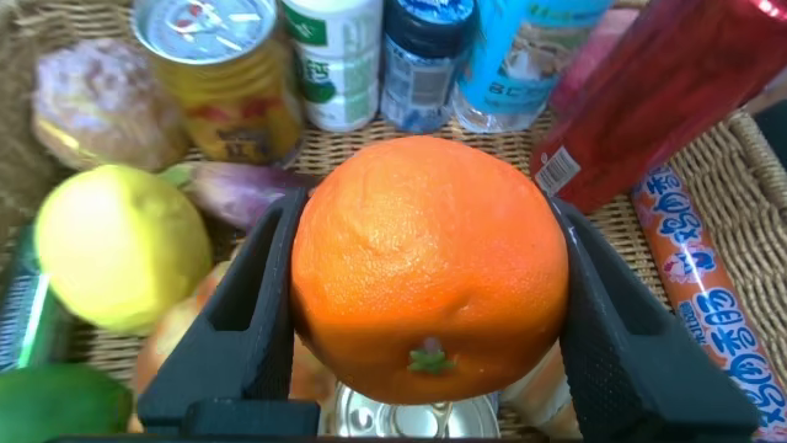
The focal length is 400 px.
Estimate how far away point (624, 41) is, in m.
0.175
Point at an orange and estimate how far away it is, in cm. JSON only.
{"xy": [431, 256], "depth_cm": 8.2}
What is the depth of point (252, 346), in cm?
8.0
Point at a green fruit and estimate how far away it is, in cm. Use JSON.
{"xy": [121, 234], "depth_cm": 16.3}
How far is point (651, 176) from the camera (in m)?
0.240
